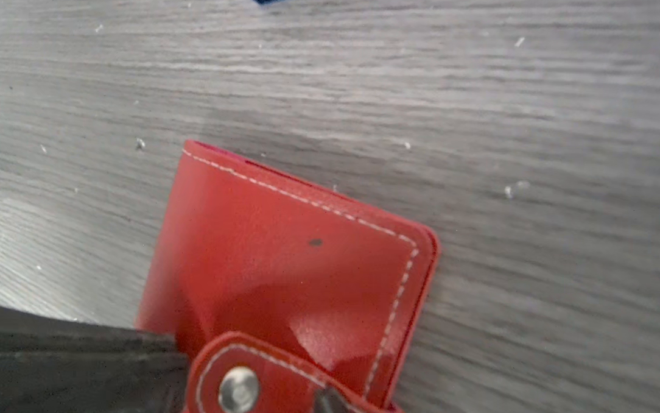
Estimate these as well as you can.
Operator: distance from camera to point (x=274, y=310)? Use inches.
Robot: Approximately 4.0 in.
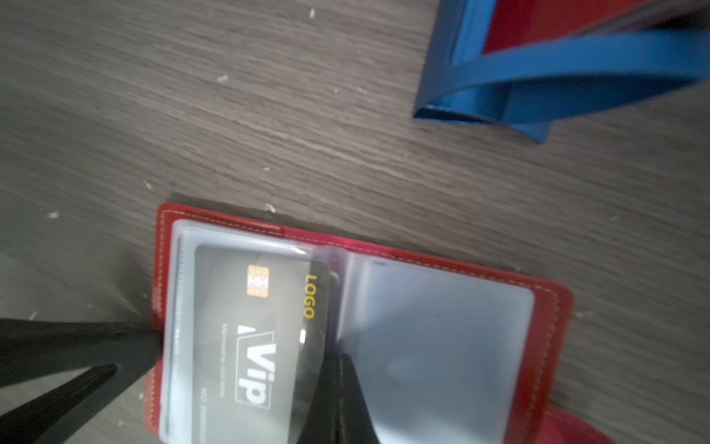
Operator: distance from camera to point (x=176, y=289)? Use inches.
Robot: Approximately 4.1 in.
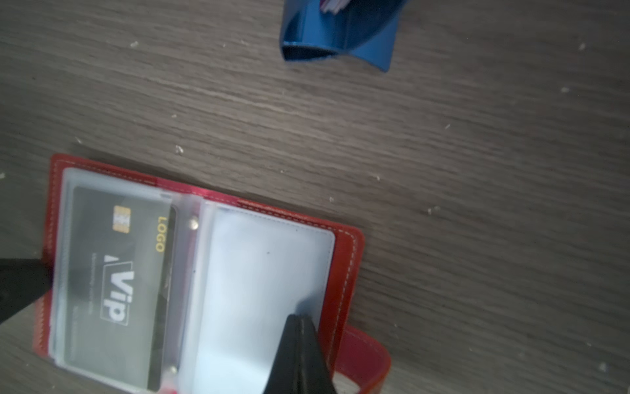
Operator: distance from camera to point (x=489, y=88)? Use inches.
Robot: Approximately 3.3 in.
